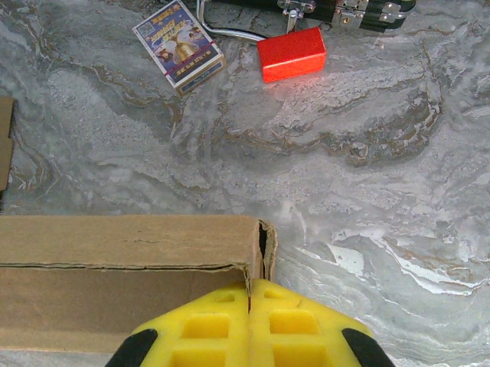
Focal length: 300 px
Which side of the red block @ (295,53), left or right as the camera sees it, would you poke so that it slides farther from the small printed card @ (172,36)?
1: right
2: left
2
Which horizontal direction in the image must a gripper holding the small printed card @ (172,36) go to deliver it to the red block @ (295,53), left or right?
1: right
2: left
1
